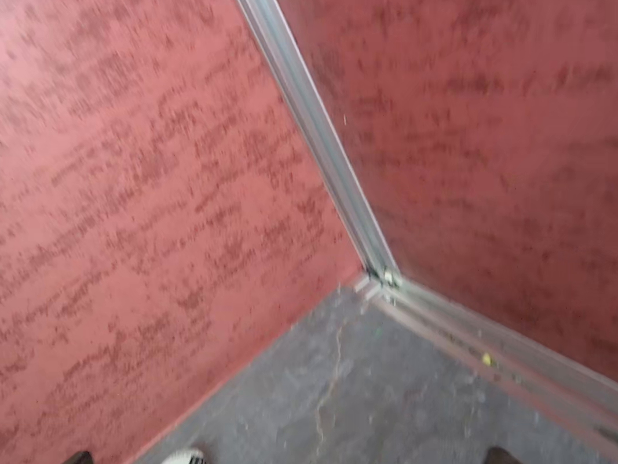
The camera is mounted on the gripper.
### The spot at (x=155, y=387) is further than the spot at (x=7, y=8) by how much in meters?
0.131

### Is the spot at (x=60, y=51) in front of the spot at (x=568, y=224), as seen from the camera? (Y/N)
N

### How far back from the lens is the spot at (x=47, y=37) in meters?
0.380

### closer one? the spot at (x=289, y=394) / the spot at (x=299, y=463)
spot at (x=299, y=463)

